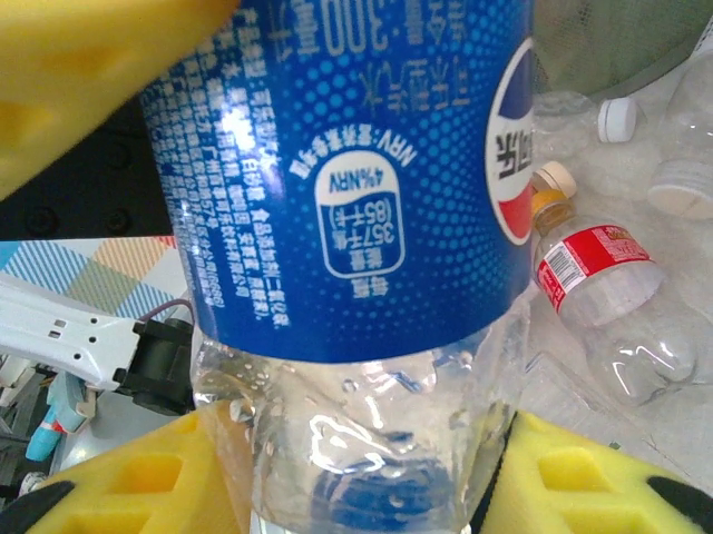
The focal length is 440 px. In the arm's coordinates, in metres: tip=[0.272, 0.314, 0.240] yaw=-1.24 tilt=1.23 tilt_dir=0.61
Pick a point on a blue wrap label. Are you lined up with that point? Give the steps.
Blue wrap label: pixel (357, 167)
Spot straight below the gripper: (358, 433)
Error right in the image ≈ 0.038 m
Error up in the image ≈ 0.012 m
Image right, in the arm's axes = (cos(yaw), sin(yaw)) = (cos(-1.24), sin(-1.24)) = (0.325, -0.946)
Image up, in the arm's axes = (-sin(yaw), cos(yaw)) = (0.946, 0.325)
Move = error right × image right + error up × image up = 0.038 × (0.325, -0.946) + 0.012 × (0.946, 0.325) = (0.024, -0.032) m
New position = tip + move = (0.272, 0.314) + (0.024, -0.032) = (0.296, 0.282) m
Distance to move = √(0.024² + (-0.032)²) = 0.040 m
Lined up (within 0.02 m)? 0.040 ≥ 0.02, so no
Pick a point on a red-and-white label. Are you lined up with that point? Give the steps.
Red-and-white label: pixel (593, 265)
Spot straight below the gripper: (358, 433)
Error right in the image ≈ 0.044 m
Error up in the image ≈ 0.125 m
Image right, in the arm's axes = (cos(yaw), sin(yaw)) = (cos(-1.24), sin(-1.24)) = (0.325, -0.946)
Image up, in the arm's axes = (-sin(yaw), cos(yaw)) = (0.946, 0.325)
Move = error right × image right + error up × image up = 0.044 × (0.325, -0.946) + 0.125 × (0.946, 0.325) = (0.133, -0.001) m
New position = tip + move = (0.272, 0.314) + (0.133, -0.001) = (0.405, 0.313) m
Distance to move = √(0.133² + (-0.001)²) = 0.133 m
Lined up (within 0.02 m)? 0.133 ≥ 0.02, so no
